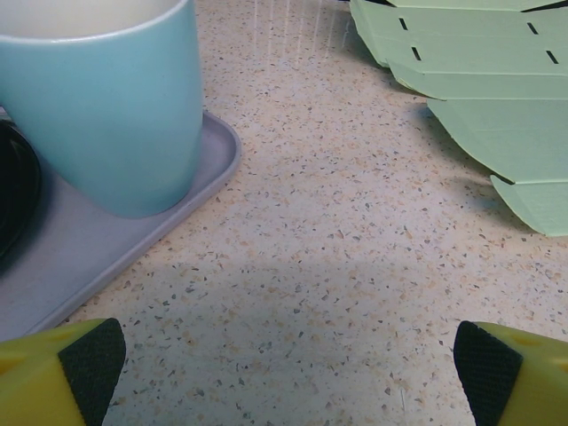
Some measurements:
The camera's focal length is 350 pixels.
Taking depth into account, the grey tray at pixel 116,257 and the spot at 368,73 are 0.251 m apart.
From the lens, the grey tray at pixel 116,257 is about 0.171 m away.
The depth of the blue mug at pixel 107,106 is 0.121 m.
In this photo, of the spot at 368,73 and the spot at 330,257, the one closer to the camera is the spot at 330,257.
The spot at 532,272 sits 0.191 m from the camera.
